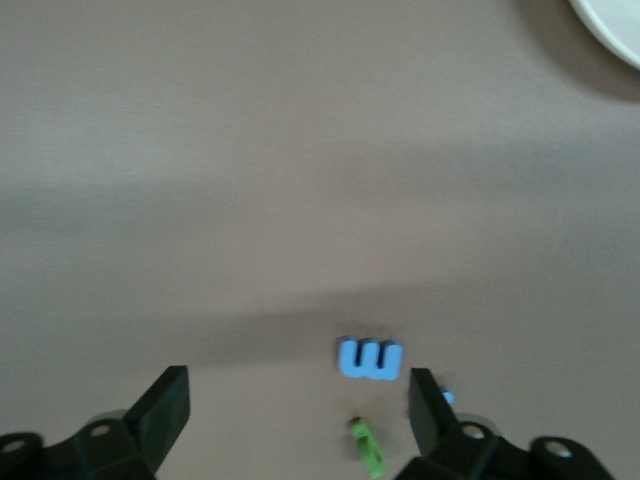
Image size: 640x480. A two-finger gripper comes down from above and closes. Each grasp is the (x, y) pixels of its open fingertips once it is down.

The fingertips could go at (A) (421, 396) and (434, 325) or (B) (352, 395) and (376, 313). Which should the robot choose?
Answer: B

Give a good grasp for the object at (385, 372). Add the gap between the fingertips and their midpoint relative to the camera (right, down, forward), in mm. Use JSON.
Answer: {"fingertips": [[362, 389], [375, 322]], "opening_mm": 46, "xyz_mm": [28, 69, 238]}

